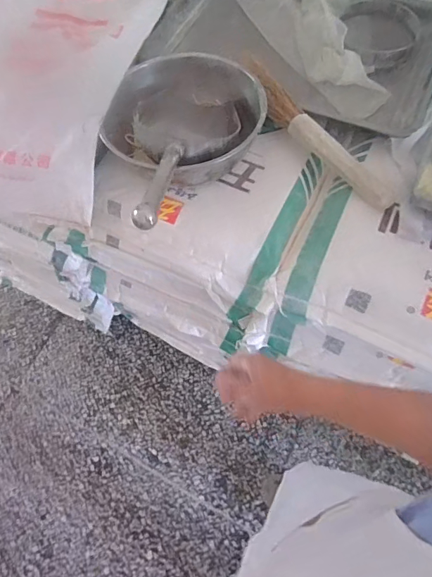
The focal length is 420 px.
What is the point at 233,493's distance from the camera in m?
1.315

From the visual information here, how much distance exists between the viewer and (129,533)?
130.5 cm

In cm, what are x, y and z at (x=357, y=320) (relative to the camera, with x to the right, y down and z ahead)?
(22.3, 4.5, 68.4)

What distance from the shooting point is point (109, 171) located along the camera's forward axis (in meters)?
0.765

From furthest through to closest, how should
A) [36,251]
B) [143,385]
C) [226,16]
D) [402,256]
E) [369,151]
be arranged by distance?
[143,385], [36,251], [226,16], [369,151], [402,256]

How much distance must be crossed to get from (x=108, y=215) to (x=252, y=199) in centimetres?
27.8

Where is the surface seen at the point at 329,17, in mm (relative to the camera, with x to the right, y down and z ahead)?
(237, -570, 832)

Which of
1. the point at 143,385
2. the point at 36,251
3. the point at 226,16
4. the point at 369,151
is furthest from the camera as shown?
the point at 143,385

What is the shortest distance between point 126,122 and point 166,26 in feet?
1.153

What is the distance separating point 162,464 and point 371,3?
1.361m

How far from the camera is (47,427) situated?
1.437 m

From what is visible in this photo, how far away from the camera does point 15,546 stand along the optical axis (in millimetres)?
1311

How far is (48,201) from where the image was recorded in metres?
0.726

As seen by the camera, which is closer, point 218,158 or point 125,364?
point 218,158

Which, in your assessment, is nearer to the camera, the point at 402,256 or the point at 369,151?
the point at 402,256

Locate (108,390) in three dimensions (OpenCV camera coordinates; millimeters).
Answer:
(-373, 340, 1474)

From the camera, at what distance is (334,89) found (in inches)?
32.66

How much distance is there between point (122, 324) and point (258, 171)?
972 millimetres

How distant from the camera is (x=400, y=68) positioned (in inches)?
34.08

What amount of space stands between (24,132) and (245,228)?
1.399ft

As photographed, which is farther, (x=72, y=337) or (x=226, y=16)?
(x=72, y=337)

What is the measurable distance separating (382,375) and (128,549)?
963mm

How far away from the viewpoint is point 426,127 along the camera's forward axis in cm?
72.3
